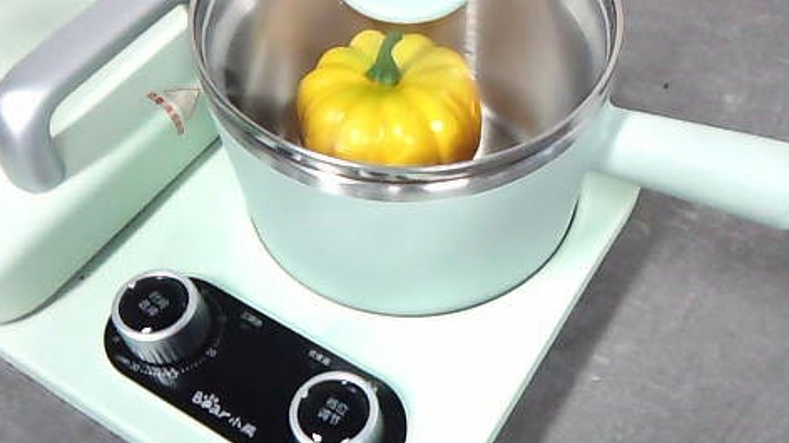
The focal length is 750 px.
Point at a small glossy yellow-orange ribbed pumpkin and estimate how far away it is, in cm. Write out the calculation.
Position in the image: (390, 97)
Endpoints: (297, 91), (480, 105)
Apparent size = √((480 − 297)² + (105 − 91)²) = 184 px
True size ≈ 7.9 cm
Depth = focal length × true size / apparent size = 750 × 7.9 / 184 = 32.2 cm
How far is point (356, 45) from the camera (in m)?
0.333
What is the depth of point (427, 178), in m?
0.244
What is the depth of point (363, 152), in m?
0.308
